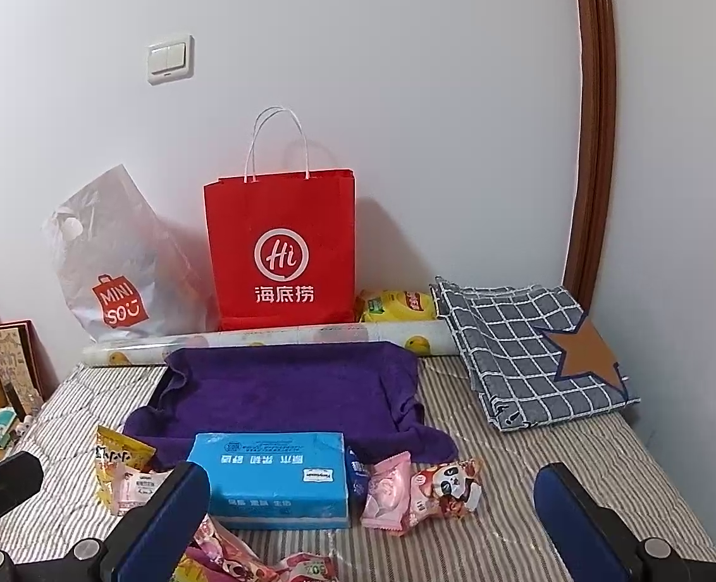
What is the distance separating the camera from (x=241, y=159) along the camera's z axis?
2.127 feet

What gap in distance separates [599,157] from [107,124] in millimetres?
944

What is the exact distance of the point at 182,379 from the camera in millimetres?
499

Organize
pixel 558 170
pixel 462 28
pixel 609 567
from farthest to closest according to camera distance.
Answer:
pixel 558 170
pixel 462 28
pixel 609 567

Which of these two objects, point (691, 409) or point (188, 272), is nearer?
point (691, 409)

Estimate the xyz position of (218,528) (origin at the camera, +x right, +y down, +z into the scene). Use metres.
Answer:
(-0.114, 0.183, 0.252)

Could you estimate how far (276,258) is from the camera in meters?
0.590

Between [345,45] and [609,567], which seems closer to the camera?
[609,567]

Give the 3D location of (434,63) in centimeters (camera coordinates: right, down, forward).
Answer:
(12.9, -41.5, 60.6)

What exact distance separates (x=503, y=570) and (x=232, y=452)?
274 mm

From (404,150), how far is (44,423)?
74.4cm

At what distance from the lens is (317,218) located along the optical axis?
56.6 cm

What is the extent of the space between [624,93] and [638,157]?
138mm

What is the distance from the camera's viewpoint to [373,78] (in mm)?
613

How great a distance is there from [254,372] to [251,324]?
0.345ft

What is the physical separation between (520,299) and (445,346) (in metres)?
0.182

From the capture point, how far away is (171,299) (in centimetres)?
57.7

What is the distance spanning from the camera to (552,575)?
0.807 feet

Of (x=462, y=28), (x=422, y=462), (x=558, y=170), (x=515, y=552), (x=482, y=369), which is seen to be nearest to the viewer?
(x=515, y=552)

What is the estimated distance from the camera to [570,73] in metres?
0.607

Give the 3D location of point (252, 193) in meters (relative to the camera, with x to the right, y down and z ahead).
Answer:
(-0.154, -0.146, 0.549)

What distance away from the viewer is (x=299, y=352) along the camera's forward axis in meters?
0.566

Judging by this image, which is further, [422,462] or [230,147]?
[230,147]
